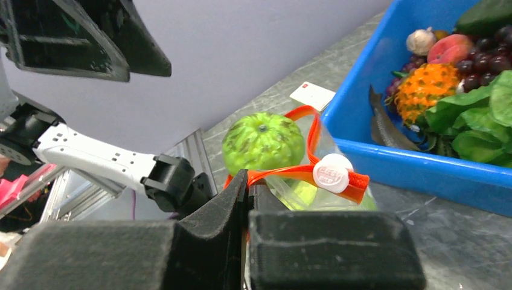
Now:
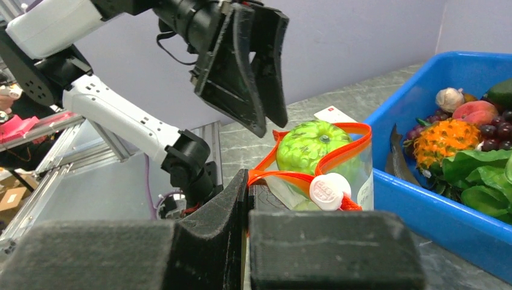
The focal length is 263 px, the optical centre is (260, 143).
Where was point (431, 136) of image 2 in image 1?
[409, 89]
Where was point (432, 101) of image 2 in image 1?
[404, 49]
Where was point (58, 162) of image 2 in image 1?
[56, 214]
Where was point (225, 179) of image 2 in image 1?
[219, 187]
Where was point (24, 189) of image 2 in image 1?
hidden
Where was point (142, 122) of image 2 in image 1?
[114, 159]
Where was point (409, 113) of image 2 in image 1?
[383, 68]
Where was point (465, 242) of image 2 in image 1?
[468, 192]
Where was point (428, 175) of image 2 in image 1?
[416, 129]
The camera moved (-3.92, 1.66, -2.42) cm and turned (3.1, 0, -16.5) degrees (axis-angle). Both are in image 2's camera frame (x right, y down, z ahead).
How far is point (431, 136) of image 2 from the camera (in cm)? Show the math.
Match in image 1: (409, 89)
Lens distortion: small
With the camera's turn undone = (409, 89) rotated by (-3.1, 0, 16.5) degrees = (415, 148)
Parallax in x = 415 - 431 = -16 px
Pixels from centre = 415 - 260 = 155 px
Depth = (focal length · move right - pixels from centre · move ahead) / parallax = (263 · (-3.92) - 155 · (-2.42)) / (-16) = (-1030.96 - (-375.1)) / (-16) = -655.86 / (-16) = 41.0 cm
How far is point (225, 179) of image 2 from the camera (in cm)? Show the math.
Match in image 1: (219, 187)
Lens distortion: small
With the camera's turn undone = (219, 187) rotated by (-3.1, 0, 16.5) degrees = (206, 188)
Parallax in x = 206 - 225 = -19 px
Pixels from centre = 206 - 260 = -54 px
Depth = (focal length · move right - pixels from centre · move ahead) / parallax = (263 · (-3.92) - (-54) · (-2.42)) / (-19) = (-1030.96 - 130.68) / (-19) = -1161.64 / (-19) = 61.1 cm
